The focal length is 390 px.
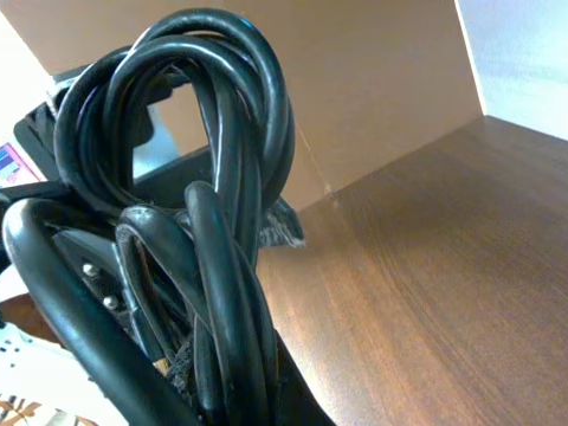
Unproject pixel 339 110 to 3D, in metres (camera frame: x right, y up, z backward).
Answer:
(0.127, 0.241, -0.918)

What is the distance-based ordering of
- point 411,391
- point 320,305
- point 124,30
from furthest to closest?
point 124,30 → point 320,305 → point 411,391

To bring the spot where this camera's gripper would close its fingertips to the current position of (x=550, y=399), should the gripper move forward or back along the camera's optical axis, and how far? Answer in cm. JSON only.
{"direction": "forward", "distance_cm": 34.6}

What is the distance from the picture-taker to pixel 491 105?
94.2cm

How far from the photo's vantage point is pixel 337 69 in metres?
0.875

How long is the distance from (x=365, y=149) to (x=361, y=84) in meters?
0.158

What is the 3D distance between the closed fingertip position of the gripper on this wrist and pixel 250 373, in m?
0.032

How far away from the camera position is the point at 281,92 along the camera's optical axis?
0.098 meters

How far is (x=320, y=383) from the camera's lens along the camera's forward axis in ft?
1.879

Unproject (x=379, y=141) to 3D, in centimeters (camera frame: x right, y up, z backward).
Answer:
(23.1, 17.6, -97.2)

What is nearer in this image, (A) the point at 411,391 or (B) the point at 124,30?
(A) the point at 411,391

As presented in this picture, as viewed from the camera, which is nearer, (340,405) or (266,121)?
(266,121)

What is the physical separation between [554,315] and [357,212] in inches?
17.24

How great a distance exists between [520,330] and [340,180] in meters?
0.559

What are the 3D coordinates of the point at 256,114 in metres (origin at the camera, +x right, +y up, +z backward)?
(-0.007, 0.026, -0.101)

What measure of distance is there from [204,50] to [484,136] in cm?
94.4

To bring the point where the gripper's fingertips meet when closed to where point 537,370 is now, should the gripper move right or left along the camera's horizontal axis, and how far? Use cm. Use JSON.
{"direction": "right", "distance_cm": 29.9}

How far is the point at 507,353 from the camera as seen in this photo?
19.62 inches

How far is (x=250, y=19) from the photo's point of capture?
79.5 centimetres

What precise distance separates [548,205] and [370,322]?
348 mm

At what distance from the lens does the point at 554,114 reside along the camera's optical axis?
2.520 ft

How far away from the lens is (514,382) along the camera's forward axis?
0.468m

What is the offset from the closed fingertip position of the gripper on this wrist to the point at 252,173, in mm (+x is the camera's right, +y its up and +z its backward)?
(2, 44, 0)

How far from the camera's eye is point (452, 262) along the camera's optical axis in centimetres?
65.4

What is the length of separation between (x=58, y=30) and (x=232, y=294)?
901 mm

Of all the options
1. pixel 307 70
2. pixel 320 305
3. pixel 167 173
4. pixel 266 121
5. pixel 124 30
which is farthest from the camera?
pixel 307 70

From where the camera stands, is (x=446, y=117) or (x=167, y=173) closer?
(x=167, y=173)
